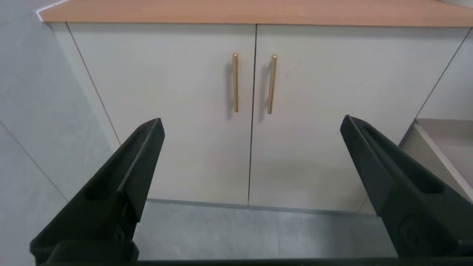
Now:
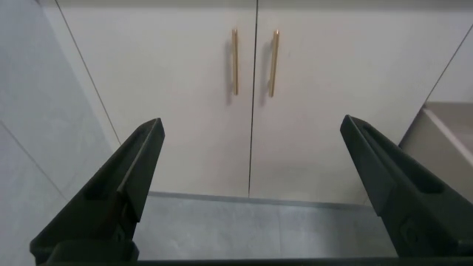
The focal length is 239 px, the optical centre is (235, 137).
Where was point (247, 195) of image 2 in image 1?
[247, 201]
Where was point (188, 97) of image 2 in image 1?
[191, 113]
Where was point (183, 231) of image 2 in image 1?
[185, 237]
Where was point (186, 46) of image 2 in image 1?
[189, 66]
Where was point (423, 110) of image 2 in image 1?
[414, 125]
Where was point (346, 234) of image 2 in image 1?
[342, 240]
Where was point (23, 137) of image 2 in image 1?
[36, 154]
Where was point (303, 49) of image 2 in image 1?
[300, 70]
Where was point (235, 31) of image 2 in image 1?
[236, 55]
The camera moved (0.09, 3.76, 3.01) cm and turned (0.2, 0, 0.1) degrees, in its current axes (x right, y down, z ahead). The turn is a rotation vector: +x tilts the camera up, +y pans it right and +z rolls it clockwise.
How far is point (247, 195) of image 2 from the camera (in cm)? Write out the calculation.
In image 1: (247, 201)
Lens distortion: small
Without the rotation = (247, 201) rotated by (-0.2, 0, -0.1) degrees = (247, 202)
Parallax in y = 202 - 195 = 7 px, too small to triangulate
Depth: about 86.4 cm
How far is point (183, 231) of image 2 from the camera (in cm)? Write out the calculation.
In image 1: (185, 237)
Lens distortion: small
Without the rotation = (185, 237) rotated by (-0.2, 0, -0.1) degrees = (185, 238)
Parallax in y = 238 - 231 = 7 px, too small to triangulate
Depth: about 89.8 cm
